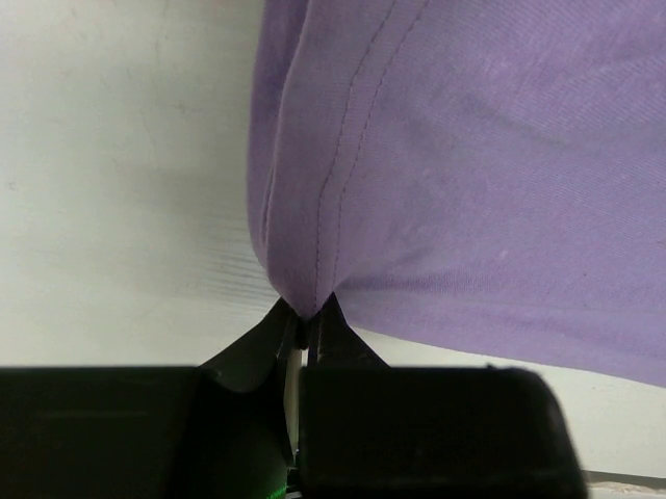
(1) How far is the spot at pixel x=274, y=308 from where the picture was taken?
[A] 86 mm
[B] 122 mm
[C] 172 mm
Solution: [B]
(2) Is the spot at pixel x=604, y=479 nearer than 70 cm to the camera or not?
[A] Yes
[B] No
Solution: [A]
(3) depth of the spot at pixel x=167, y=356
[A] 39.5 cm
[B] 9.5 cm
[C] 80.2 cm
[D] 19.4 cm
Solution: [D]
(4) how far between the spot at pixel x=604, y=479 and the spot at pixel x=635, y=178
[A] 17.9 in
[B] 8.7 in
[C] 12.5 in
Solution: [C]
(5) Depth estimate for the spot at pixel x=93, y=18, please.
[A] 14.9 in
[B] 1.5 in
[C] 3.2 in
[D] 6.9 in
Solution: [C]
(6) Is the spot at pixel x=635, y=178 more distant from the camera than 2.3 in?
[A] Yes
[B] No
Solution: [A]
